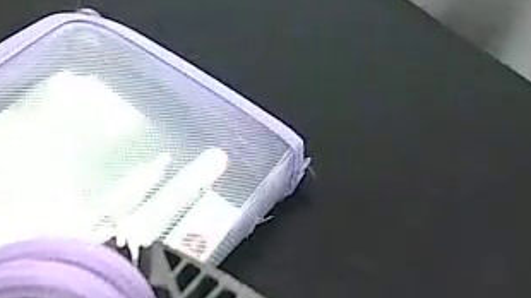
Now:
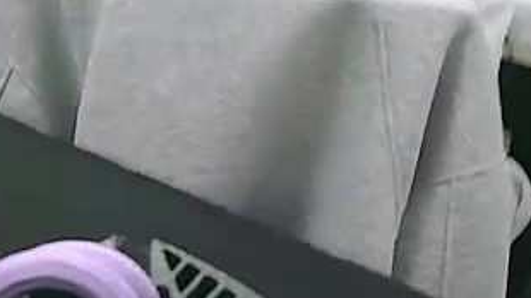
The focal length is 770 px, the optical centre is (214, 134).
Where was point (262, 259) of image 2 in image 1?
[463, 74]
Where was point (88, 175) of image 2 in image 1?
out of view
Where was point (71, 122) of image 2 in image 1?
out of view
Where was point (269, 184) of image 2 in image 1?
out of view
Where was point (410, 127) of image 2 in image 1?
out of view
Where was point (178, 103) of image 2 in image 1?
out of view
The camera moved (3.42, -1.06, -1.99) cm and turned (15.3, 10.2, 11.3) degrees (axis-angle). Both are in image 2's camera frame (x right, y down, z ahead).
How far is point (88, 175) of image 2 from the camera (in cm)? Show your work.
Same point in image 1: out of view, so can't triangulate
Estimated depth ~ 53.2 cm
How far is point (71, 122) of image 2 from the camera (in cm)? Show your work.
Same point in image 1: out of view, so can't triangulate
Estimated depth ~ 63.1 cm
